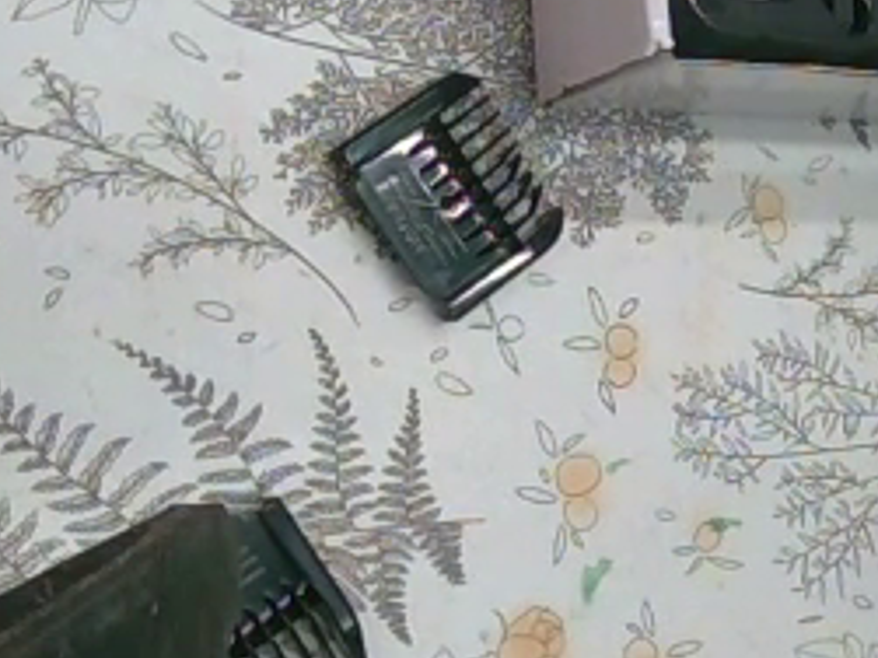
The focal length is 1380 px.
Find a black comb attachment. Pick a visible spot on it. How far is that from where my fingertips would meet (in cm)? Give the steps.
Where the fingertips would meet: pixel (631, 543), depth: about 14.9 cm
Black comb attachment: pixel (442, 180), depth: about 32.6 cm
Forward = object depth - fingertip depth = 32.6 - 14.9 = 17.7 cm
Right of the fingertips: about -4.7 cm
Down from the fingertips: about -6.5 cm
Total distance = sqrt(forward^2 + right^2 + down^2) = sqrt(17.7^2 + (-4.7)^2 + (-6.5)^2) = 19.4 cm
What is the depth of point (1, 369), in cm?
28.7
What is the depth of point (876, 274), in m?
0.40
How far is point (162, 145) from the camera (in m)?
0.30
